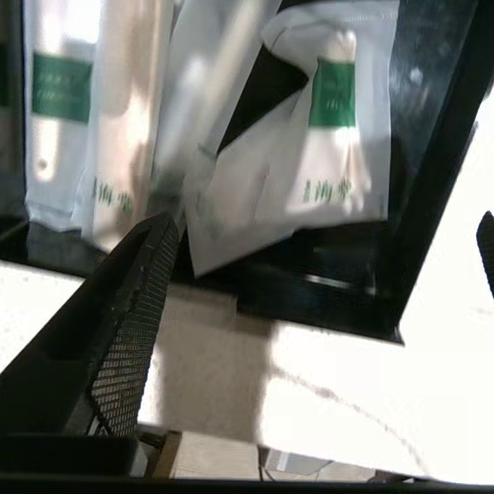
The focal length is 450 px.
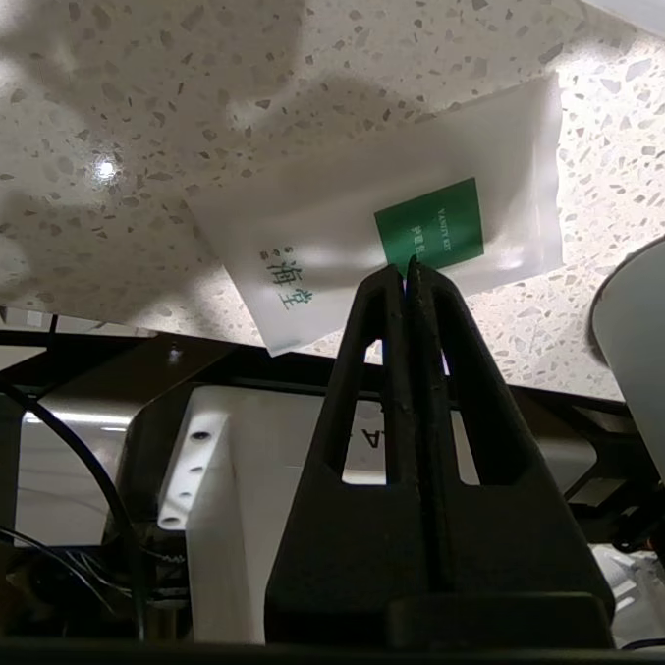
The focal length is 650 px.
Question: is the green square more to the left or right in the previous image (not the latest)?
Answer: left

